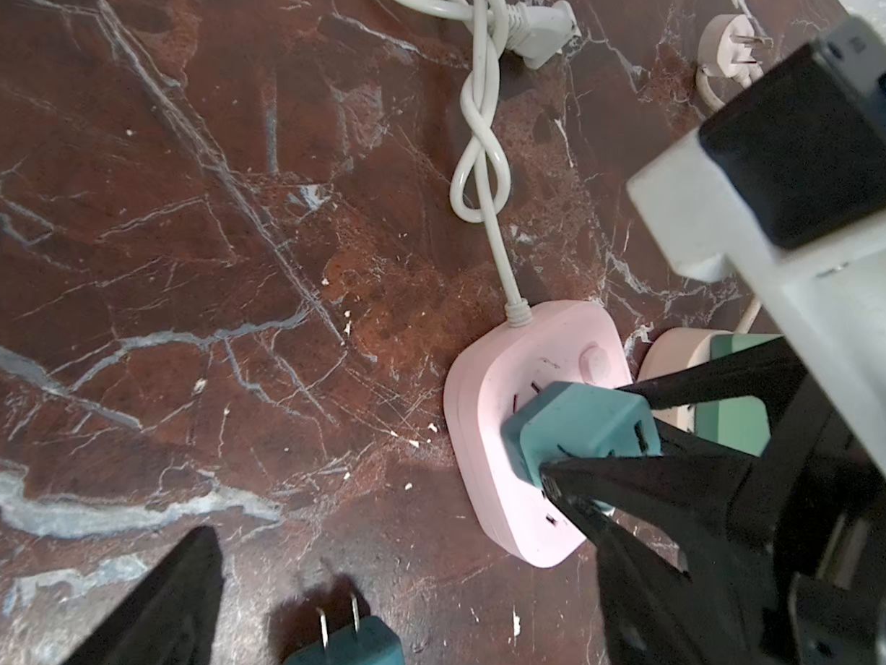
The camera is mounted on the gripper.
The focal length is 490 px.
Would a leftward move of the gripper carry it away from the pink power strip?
Yes
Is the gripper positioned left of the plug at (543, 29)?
Yes
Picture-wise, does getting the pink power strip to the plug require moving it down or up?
up
